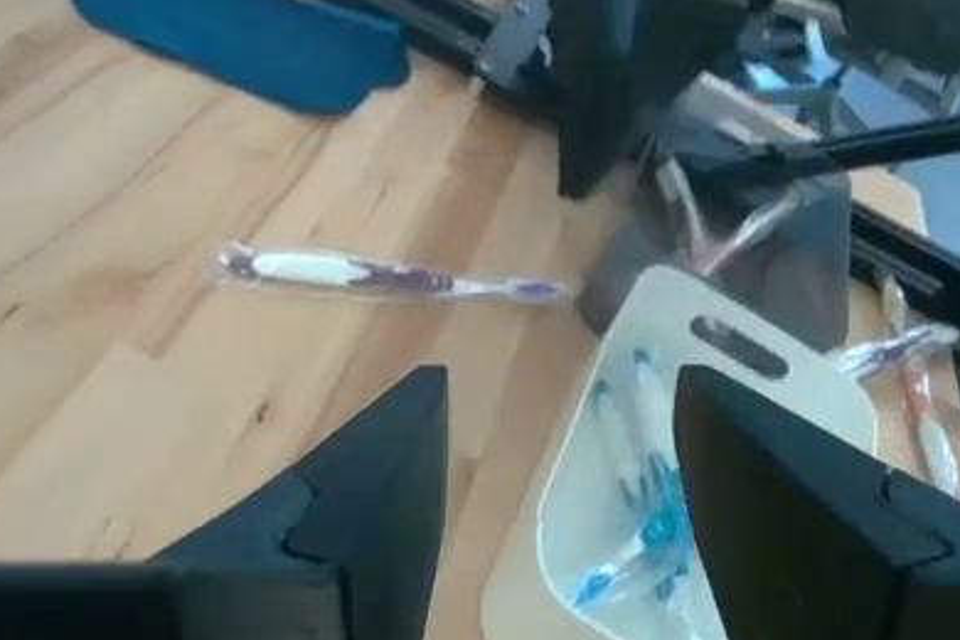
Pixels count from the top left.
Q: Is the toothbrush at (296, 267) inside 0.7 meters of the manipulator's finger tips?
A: Yes
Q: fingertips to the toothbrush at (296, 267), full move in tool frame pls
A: Left: 0.119 meters; down: 0.097 meters; forward: 0.294 meters
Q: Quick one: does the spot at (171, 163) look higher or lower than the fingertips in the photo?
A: Higher
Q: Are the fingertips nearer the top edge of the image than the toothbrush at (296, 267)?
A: No
